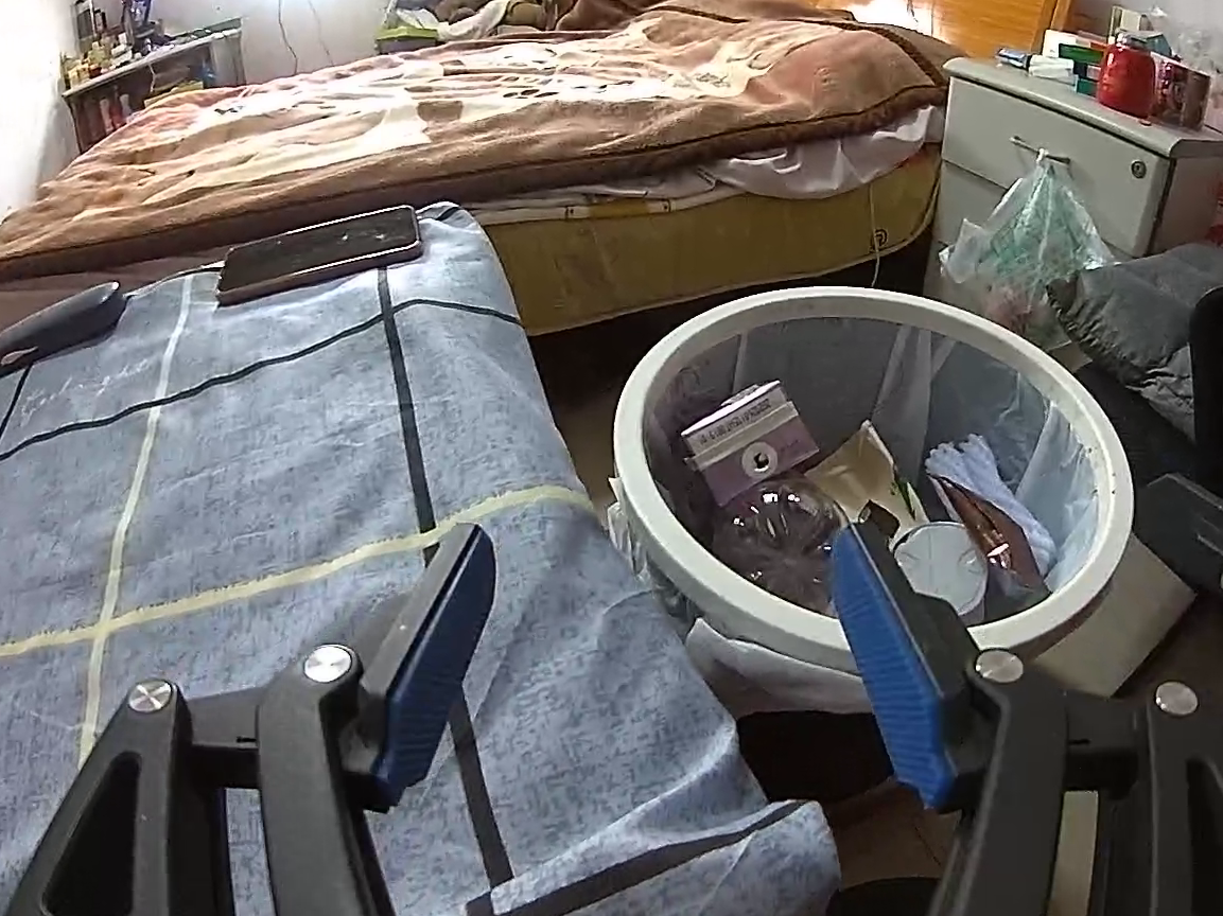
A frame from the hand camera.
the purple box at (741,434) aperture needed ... 5 cm
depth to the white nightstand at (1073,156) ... 69 cm
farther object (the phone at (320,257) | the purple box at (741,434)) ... the phone
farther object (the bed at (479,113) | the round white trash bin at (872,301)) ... the bed
